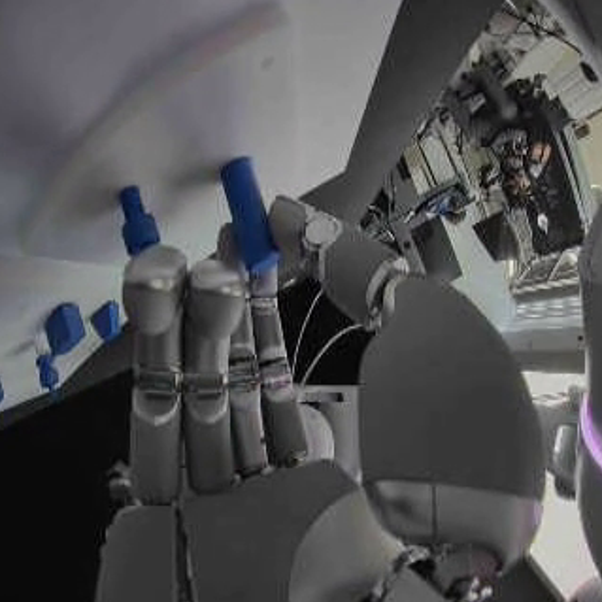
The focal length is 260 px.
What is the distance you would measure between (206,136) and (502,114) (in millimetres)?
2375

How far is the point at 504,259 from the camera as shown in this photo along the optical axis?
7.570 ft

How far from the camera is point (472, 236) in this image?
2.758m

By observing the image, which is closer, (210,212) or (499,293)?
(210,212)

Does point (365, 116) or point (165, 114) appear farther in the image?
point (365, 116)

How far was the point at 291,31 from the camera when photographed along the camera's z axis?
0.225ft

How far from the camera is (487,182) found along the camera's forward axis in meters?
1.727

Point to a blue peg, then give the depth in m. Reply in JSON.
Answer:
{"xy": [248, 216], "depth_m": 0.109}

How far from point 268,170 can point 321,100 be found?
50mm

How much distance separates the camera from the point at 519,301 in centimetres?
257.9

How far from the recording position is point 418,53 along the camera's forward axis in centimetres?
11.3

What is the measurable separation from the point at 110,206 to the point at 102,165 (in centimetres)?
2.1

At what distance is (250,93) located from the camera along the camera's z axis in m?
0.085

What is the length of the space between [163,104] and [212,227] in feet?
0.344

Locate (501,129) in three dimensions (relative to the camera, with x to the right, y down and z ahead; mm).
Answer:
(1638, -1175, 1534)

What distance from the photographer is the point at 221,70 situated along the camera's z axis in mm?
70

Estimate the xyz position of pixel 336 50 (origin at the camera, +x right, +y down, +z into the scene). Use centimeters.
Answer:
(1.3, -8.2, 8.4)

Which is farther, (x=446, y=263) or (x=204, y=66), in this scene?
(x=446, y=263)
